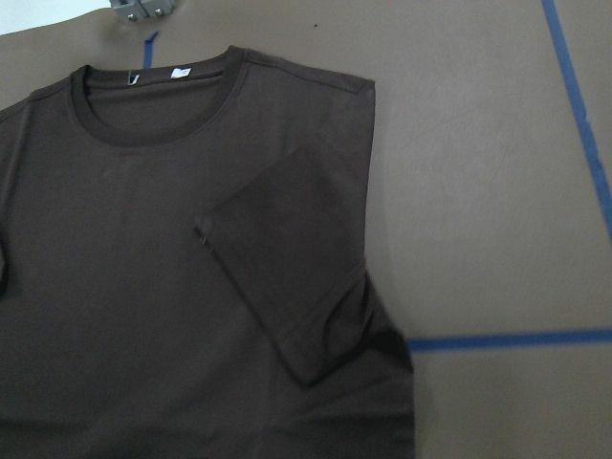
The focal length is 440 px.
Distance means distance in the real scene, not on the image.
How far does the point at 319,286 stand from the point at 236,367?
9.0cm

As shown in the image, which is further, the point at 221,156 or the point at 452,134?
the point at 221,156

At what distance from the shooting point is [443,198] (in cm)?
35.8

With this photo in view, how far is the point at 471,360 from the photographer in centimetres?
31.2

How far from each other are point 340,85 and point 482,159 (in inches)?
5.73

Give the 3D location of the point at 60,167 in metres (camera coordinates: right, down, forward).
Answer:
(-0.251, -0.061, 0.450)

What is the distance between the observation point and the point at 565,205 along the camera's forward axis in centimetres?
33.6

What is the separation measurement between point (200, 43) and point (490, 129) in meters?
0.308

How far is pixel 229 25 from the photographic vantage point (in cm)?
47.1

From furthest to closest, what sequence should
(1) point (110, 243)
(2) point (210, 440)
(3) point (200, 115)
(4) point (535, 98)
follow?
1. (3) point (200, 115)
2. (1) point (110, 243)
3. (4) point (535, 98)
4. (2) point (210, 440)

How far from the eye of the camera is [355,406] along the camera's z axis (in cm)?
31.5

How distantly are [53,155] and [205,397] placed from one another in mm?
302

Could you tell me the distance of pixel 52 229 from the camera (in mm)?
425

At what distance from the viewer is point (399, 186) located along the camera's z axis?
369mm

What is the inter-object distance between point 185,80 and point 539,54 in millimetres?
335

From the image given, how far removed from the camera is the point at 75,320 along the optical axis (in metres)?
0.385

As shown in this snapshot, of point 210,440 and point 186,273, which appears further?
point 186,273

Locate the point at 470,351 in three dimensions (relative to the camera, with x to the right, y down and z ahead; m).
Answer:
(0.116, 0.088, 0.315)

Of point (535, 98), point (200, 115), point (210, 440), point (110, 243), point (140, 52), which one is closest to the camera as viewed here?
point (210, 440)

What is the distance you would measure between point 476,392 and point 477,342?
0.034m

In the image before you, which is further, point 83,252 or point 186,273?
point 83,252

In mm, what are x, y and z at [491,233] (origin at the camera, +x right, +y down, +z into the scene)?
(142, 4, 340)

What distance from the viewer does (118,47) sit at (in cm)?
49.4
